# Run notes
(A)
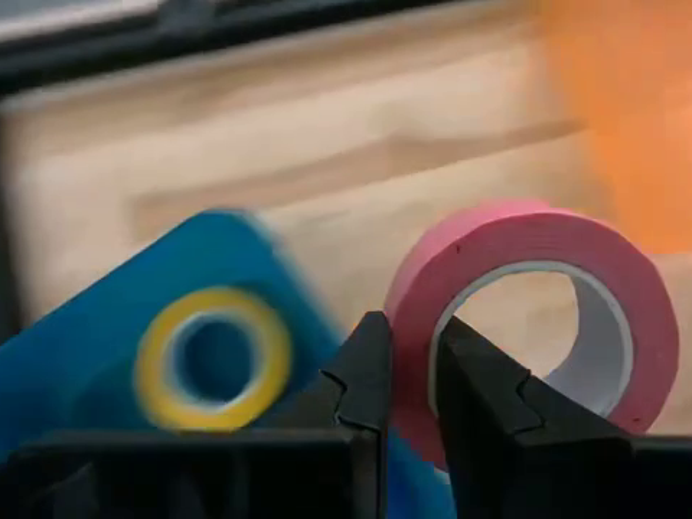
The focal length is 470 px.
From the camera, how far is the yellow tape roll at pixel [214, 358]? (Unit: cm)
22.3cm.
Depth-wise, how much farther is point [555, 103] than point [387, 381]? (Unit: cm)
18.9cm.
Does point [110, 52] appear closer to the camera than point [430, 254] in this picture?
No.
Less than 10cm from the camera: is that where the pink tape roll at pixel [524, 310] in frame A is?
No.
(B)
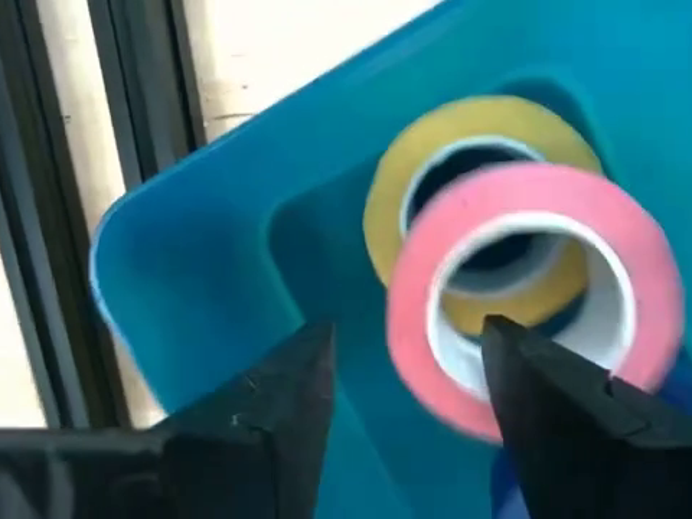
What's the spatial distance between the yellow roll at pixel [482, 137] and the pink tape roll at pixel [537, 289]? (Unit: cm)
4.1cm.
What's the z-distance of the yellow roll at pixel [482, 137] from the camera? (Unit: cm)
11.4cm.
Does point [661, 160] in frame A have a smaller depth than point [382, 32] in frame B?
No.
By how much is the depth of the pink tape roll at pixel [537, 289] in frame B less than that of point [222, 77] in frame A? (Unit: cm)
14.3cm.
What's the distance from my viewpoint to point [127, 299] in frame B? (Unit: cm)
11.5cm.
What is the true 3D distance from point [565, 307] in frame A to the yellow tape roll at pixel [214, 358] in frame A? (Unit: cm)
17.8cm.
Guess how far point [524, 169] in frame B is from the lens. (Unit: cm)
9.1cm.
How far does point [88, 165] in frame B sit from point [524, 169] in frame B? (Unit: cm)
15.2cm.
